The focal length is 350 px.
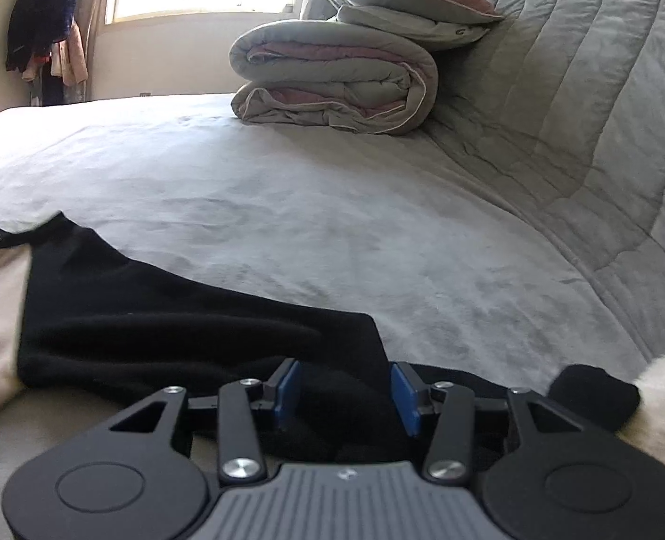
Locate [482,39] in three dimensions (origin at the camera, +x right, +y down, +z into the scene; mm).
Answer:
(372, -591, 682)

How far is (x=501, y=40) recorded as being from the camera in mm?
613

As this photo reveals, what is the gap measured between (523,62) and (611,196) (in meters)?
0.39

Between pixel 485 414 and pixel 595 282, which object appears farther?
pixel 595 282

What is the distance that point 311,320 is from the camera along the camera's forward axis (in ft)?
0.72

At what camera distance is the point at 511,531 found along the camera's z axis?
36 millimetres

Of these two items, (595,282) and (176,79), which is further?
(176,79)

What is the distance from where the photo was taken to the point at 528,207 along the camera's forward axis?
0.42 metres

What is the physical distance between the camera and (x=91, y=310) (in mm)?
210

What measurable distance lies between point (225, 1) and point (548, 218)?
2.47 metres

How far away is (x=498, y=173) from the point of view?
1.742ft

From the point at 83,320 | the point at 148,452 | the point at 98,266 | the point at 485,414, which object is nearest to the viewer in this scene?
the point at 148,452

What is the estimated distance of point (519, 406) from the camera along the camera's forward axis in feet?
0.24

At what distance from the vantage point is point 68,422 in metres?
0.14

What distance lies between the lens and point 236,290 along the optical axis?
25.8 centimetres

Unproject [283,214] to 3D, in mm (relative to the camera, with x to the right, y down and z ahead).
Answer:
(-52, -60, 367)

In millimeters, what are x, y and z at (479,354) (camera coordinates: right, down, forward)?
(101, 58, 222)

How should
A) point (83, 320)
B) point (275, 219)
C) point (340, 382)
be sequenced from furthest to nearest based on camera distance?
point (275, 219) > point (83, 320) > point (340, 382)

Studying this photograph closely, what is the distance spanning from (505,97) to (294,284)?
0.61 metres

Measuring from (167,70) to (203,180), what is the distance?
219.4 cm

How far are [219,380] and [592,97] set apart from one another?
22.67 inches

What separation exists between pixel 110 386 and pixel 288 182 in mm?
343

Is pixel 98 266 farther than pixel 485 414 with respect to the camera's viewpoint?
Yes
